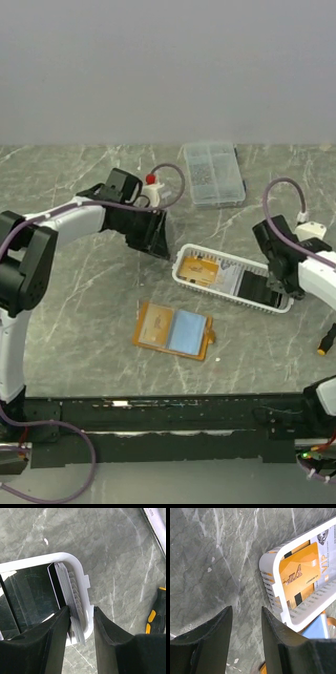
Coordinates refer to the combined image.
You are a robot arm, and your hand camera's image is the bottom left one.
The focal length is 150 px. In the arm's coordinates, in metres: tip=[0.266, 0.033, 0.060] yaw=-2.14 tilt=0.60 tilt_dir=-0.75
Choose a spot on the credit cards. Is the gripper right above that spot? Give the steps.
Credit cards: at (69, 587)
Spot straight below the gripper: (78, 602)
Offset right in the picture: about -0.008 m
Offset up in the picture: about 0.018 m
Picture right, in the arm's axes = (cos(yaw), sin(yaw)) = (cos(-2.14), sin(-2.14)) = (-0.539, -0.842)
Picture up, in the arm's axes = (-sin(yaw), cos(yaw)) = (0.842, -0.539)
Move = offset right * picture right + offset up * picture up = -0.008 * (-0.539, -0.842) + 0.018 * (0.842, -0.539) = (0.019, -0.003) m
Goal = tip + move = (0.266, 0.033) + (0.019, -0.003) = (0.285, 0.030) m
Distance to move = sqrt(0.019^2 + (-0.003)^2) = 0.019 m
Lined up (within 0.02 m)? 0.019 < 0.02, so yes
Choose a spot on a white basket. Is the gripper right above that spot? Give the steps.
White basket: at (23, 563)
Spot straight below the gripper: (78, 602)
Offset right in the picture: about -0.060 m
Offset up in the picture: about 0.041 m
Picture right, in the arm's axes = (cos(yaw), sin(yaw)) = (cos(-2.14), sin(-2.14)) = (-0.539, -0.842)
Picture up, in the arm's axes = (-sin(yaw), cos(yaw)) = (0.842, -0.539)
Move = offset right * picture right + offset up * picture up = -0.060 * (-0.539, -0.842) + 0.041 * (0.842, -0.539) = (0.067, 0.028) m
Goal = tip + move = (0.266, 0.033) + (0.067, 0.028) = (0.333, 0.061) m
Distance to move = sqrt(0.067^2 + 0.028^2) = 0.073 m
Lined up (within 0.02 m)? 0.073 >= 0.02, so no
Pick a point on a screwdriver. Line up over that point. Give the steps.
Screwdriver: at (157, 612)
Spot straight below the gripper: (78, 602)
Offset right in the picture: about 0.116 m
Offset up in the picture: about -0.030 m
Picture right, in the arm's axes = (cos(yaw), sin(yaw)) = (cos(-2.14), sin(-2.14)) = (-0.539, -0.842)
Picture up, in the arm's axes = (-sin(yaw), cos(yaw)) = (0.842, -0.539)
Move = offset right * picture right + offset up * picture up = 0.116 * (-0.539, -0.842) + (-0.030) * (0.842, -0.539) = (-0.088, -0.082) m
Goal = tip + move = (0.266, 0.033) + (-0.088, -0.082) = (0.178, -0.049) m
Distance to move = sqrt((-0.088)^2 + (-0.082)^2) = 0.120 m
Lined up to begin with (within 0.02 m)? 0.120 >= 0.02, so no
